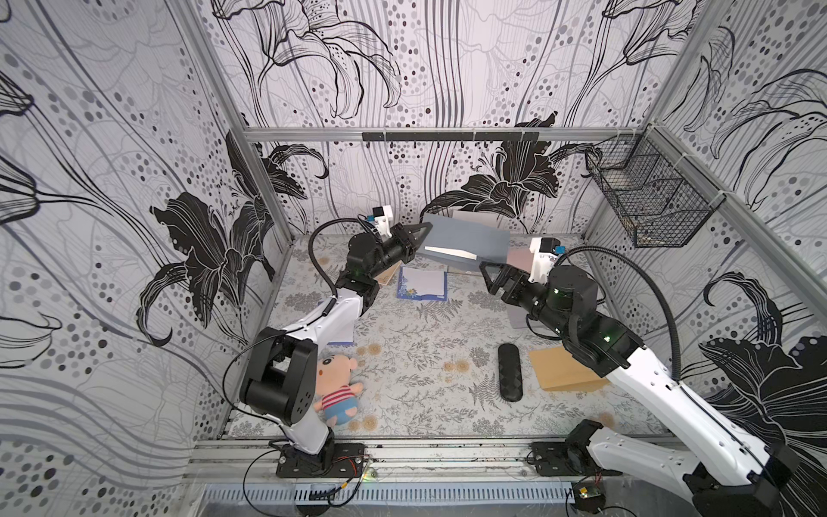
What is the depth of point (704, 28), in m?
0.734
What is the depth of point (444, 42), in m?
0.773
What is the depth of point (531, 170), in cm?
106.8
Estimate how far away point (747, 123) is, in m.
0.660
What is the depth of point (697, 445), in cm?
41.8
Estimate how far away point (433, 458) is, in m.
0.762
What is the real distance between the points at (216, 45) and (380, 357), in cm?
90.7
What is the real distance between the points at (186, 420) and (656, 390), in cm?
96.2
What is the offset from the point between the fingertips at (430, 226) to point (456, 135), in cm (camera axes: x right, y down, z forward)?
8.1, -29.2, 16.1
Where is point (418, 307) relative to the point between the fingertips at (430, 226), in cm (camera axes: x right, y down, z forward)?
-3.4, 23.3, 25.3
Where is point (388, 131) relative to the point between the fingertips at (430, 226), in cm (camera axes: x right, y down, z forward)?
-12.1, -30.4, 15.9
